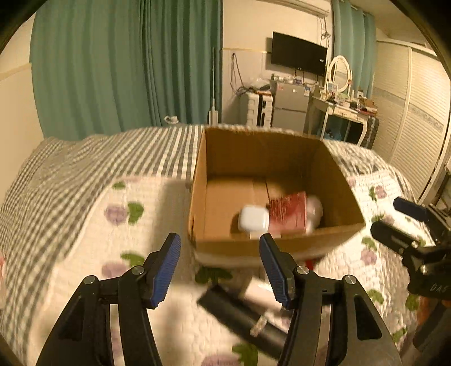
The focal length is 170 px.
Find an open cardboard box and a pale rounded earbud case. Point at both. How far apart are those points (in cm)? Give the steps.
Open cardboard box: pixel (332, 180), depth ≈ 24.2 cm
Pale rounded earbud case: pixel (252, 218), depth ≈ 26.4 cm
Offset across the image ≈ 14.9 cm
Depth offset = 26.4 - 24.2 = 2.2 cm
Straight-line distance = √(offset across the image² + depth offset²) = √(14.9² + 2.2²) = 15.1 cm
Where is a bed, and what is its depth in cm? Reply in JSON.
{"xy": [70, 196], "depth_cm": 23.5}
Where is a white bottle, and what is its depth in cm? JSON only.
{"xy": [315, 209], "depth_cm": 25.9}
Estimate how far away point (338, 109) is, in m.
1.434
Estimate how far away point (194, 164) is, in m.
0.364
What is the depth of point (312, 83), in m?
1.642
